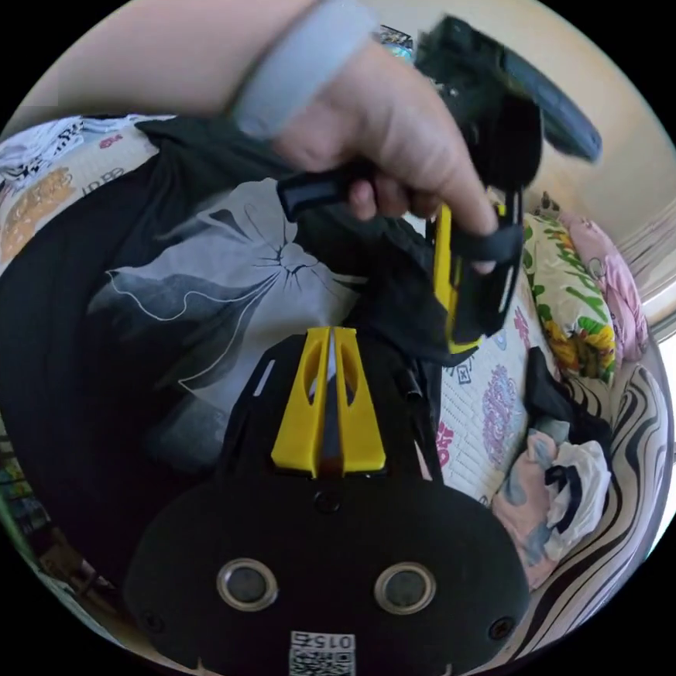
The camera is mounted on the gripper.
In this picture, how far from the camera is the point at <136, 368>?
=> About 12 centimetres
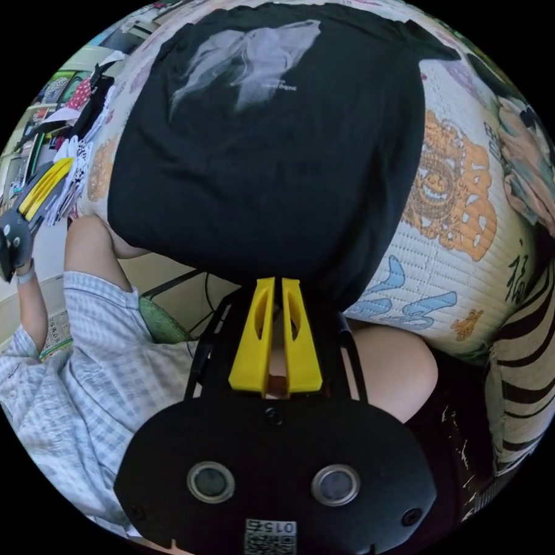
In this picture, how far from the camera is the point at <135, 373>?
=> About 17 centimetres
